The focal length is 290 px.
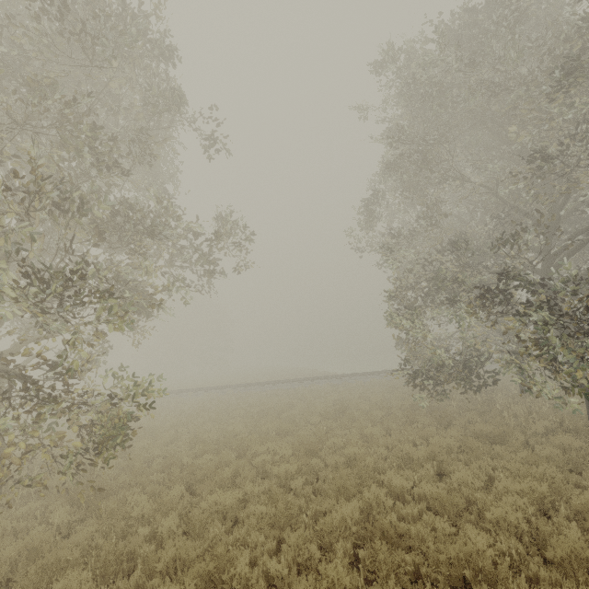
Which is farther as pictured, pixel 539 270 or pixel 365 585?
pixel 539 270

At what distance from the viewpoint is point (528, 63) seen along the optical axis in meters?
10.1

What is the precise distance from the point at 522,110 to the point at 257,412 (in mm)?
16461

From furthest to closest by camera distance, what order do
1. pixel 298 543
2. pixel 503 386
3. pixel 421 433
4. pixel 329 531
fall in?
pixel 503 386, pixel 421 433, pixel 329 531, pixel 298 543

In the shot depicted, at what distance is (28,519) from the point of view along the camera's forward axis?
7195mm

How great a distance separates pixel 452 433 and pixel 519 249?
617 cm

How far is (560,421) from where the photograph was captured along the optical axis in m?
9.92

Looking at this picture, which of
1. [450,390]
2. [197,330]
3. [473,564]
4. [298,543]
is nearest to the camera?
[473,564]

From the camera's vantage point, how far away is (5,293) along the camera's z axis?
5246 millimetres

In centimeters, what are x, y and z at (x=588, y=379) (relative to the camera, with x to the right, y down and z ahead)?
(562, 163, 562)

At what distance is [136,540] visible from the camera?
571 cm

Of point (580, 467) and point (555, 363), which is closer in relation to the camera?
point (555, 363)

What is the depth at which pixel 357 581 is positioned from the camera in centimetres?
443

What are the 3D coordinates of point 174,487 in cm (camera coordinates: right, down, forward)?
(-322, 517, 790)

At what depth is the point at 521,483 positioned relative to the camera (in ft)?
19.9

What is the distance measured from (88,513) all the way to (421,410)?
13223 millimetres

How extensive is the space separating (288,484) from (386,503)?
283cm

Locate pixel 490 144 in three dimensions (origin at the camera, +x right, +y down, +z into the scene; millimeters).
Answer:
(8353, -6427, 12578)

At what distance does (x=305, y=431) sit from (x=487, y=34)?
1542 cm

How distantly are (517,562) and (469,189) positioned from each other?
10520 millimetres

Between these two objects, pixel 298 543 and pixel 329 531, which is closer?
pixel 298 543

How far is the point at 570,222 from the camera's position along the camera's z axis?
40.6 ft

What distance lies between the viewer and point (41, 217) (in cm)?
730
